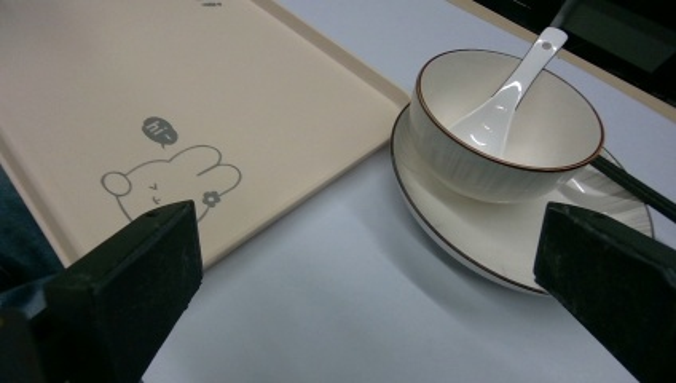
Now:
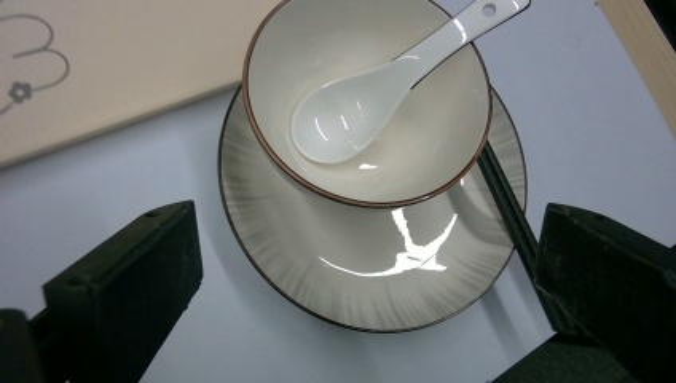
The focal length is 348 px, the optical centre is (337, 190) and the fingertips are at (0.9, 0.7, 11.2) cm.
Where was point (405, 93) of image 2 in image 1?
[512, 113]
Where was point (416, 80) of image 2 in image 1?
[519, 102]
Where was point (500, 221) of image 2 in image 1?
[617, 194]
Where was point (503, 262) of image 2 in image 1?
[646, 218]
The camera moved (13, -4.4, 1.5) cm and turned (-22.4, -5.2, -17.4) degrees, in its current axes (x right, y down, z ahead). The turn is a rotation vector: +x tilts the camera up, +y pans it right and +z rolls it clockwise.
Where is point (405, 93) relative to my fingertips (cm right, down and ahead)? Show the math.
Match in image 1: (512, 113)
Lens distortion: small
With the camera's turn undone = (512, 113) rotated by (22.4, 5.2, 17.4) degrees = (627, 20)
Shift in x = 627 − 405 = 222 px
Pixels from centre = 627 − 337 = 290 px
Depth = (focal length × move right − pixels from centre × move ahead) ÷ shift = (348 × 13 − 290 × 1.5) ÷ 222 = (4524 − 435) ÷ 222 = 4089 ÷ 222 = 18.4 cm
Right of the camera = (x − centre x) × depth ÷ focal length = (405 − 337) × 18.4 ÷ 348 = 3.6 cm
Down from the camera = (y − centre y) × depth ÷ focal length = (93 − 190) × 18.4 ÷ 348 = -5.1 cm
Offset = (right, down, depth) − fingertips = (3.6, -5.1, 18.4) − (0.9, 0.7, 11.2) = (2.7, -5.8, 7.2) cm
Between the fingers? no
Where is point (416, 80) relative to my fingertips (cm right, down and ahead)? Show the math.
Match in image 1: (519, 102)
Lens distortion: small
With the camera's turn undone = (519, 102) rotated by (22.4, 5.2, 17.4) degrees = (644, 8)
Shift in x = 644 − 416 = 228 px
Pixels from centre = 644 − 337 = 307 px
Depth = (focal length × move right − pixels from centre × move ahead) ÷ shift = (348 × 13 − 307 × 1.5) ÷ 228 = (4524 − 460.5) ÷ 228 = 4063.5 ÷ 228 = 17.8 cm
Right of the camera = (x − centre x) × depth ÷ focal length = (416 − 337) × 17.8 ÷ 348 = 4.0 cm
Down from the camera = (y − centre y) × depth ÷ focal length = (80 − 190) × 17.8 ÷ 348 = -5.6 cm
Offset = (right, down, depth) − fingertips = (4.0, -5.6, 17.8) − (0.9, 0.7, 11.2) = (3.1, -6.3, 6.6) cm
Between the fingers? no
